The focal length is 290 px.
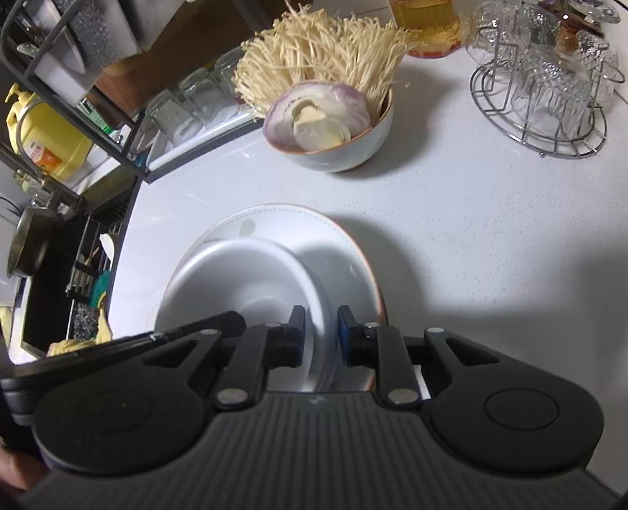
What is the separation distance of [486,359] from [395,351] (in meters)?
0.028

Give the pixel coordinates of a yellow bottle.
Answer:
(43, 137)

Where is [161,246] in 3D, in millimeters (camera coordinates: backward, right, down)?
(-341, -204, 7)

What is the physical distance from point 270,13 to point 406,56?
18.8 cm

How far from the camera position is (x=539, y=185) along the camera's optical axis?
0.197 metres

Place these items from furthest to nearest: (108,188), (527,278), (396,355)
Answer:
(108,188), (527,278), (396,355)

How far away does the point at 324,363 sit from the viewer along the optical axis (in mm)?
114

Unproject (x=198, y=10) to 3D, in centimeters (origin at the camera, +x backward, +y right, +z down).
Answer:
(-25.7, -15.0, -28.9)

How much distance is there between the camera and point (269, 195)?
302 millimetres

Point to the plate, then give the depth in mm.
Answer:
(298, 220), 212 mm

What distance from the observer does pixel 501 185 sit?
0.212m

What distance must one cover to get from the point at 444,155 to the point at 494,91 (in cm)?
11.3

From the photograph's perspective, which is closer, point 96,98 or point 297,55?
point 297,55

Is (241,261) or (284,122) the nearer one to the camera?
(241,261)

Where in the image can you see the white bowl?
(243, 283)

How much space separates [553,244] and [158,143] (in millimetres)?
566

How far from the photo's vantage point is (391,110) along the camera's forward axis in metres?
0.211

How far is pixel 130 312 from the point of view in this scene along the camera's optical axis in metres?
0.316

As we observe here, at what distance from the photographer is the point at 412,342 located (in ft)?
0.297

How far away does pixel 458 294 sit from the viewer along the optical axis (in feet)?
0.636
